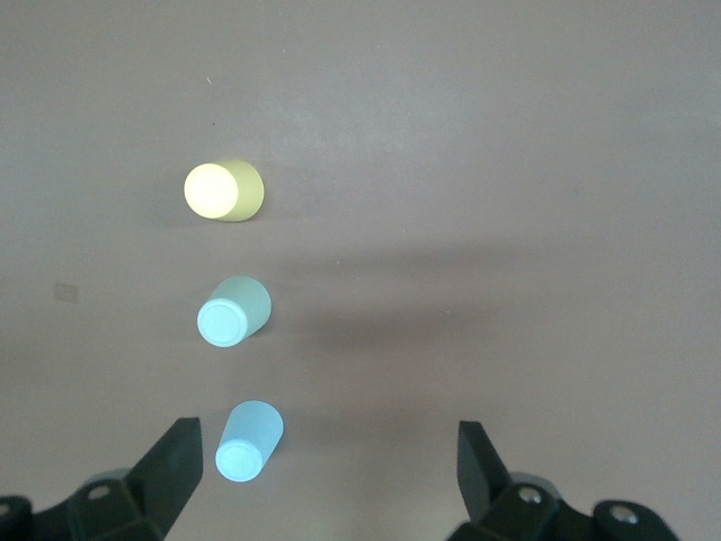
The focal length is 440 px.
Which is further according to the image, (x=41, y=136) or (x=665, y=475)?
(x=665, y=475)

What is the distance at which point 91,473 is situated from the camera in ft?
1.99

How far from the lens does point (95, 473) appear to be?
0.61 m

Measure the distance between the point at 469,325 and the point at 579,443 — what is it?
0.23m

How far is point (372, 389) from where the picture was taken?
58.0cm

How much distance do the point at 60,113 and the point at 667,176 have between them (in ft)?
2.42

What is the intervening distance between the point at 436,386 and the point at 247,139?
39.4 cm

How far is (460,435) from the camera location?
0.511ft

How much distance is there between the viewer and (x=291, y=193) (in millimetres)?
533

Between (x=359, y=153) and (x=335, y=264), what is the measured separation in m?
0.14

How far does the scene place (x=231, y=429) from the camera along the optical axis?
0.53 meters

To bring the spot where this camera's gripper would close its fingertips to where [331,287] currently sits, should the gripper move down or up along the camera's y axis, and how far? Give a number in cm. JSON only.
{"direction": "up", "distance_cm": 4.0}

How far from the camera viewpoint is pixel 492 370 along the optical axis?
1.882ft

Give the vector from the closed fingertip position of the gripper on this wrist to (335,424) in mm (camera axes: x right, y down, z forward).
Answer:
(-27, 146, 427)

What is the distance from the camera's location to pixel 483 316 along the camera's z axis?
560mm

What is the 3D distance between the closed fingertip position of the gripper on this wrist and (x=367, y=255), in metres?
0.39

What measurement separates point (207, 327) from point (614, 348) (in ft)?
1.67

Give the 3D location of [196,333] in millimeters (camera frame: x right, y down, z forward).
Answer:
(-218, 79, 568)

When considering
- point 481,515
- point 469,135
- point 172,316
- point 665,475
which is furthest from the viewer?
point 665,475

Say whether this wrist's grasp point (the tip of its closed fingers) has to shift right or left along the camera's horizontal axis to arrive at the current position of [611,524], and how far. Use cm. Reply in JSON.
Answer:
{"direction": "right", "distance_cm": 6.5}

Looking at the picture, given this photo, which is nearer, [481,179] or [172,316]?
[481,179]

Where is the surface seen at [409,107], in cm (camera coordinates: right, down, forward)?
(5.4, -19.4, 51.3)

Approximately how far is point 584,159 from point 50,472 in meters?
0.82

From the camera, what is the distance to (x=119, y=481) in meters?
0.11

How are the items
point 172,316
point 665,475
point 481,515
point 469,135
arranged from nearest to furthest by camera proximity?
point 481,515 < point 469,135 < point 172,316 < point 665,475

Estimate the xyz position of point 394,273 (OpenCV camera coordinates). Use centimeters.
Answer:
(4.0, 0.1, 55.0)

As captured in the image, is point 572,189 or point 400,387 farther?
point 400,387
